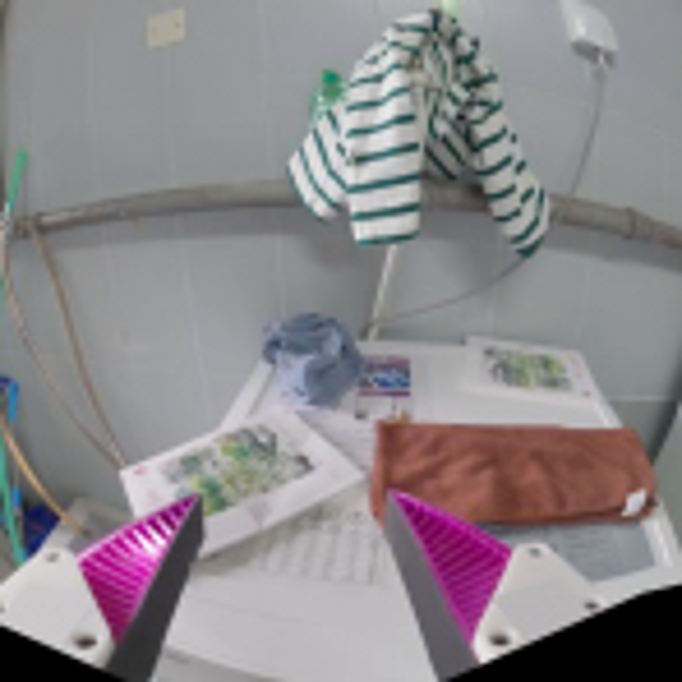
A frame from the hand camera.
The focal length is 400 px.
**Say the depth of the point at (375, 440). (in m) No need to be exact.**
0.50 meters

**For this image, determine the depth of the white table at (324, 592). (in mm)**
302 millimeters

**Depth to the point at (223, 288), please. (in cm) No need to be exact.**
78 centimeters

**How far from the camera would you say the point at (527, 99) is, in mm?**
545 millimeters

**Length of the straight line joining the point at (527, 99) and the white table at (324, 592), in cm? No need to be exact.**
76 centimeters

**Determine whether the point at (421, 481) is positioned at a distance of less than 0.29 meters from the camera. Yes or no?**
no

